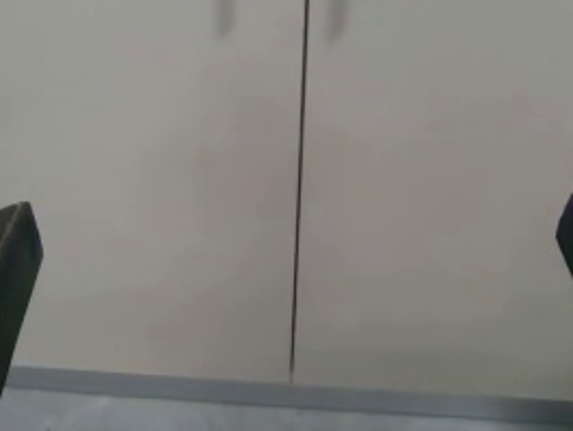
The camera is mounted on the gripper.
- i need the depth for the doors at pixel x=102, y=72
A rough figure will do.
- 21 inches
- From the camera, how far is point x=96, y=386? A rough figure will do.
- 34 inches
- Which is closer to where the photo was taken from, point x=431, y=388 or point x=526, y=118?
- point x=526, y=118
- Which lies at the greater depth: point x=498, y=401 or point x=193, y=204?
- point x=498, y=401
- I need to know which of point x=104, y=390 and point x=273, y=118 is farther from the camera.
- point x=104, y=390
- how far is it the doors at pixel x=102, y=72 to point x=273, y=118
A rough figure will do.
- 5 inches
